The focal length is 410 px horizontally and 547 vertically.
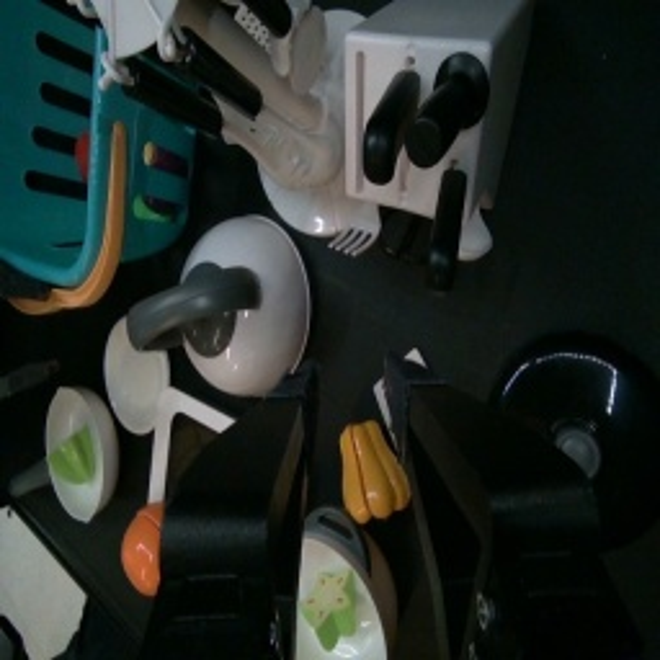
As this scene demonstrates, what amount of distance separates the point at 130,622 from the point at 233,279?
40.3 centimetres

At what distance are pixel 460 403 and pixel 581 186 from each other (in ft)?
0.747

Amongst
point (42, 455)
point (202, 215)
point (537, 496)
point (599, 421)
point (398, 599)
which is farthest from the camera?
point (42, 455)

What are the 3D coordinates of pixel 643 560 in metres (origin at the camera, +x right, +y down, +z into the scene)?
(0.203, 0.110, 0.259)

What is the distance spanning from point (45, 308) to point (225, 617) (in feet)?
1.068

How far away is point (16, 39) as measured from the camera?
0.351 metres

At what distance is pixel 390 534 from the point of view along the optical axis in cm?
33.4

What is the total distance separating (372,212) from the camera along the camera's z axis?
31.6 cm

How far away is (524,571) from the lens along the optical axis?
70mm

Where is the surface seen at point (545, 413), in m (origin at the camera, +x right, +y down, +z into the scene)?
(0.143, 0.040, 0.266)

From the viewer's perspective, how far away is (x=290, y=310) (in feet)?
1.063

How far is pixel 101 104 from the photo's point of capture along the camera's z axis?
0.261 metres

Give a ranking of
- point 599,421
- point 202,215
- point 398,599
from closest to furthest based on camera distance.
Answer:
point 599,421
point 398,599
point 202,215

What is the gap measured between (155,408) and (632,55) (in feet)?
1.474

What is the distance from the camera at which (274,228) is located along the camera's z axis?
34.0cm

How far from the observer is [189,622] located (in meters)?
0.068

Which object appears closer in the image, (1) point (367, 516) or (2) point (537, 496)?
(2) point (537, 496)

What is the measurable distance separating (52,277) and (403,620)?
0.341 meters

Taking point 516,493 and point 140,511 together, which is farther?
point 140,511

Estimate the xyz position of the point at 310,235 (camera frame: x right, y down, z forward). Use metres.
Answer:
(-0.016, -0.063, 0.353)

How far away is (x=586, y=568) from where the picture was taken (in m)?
0.070
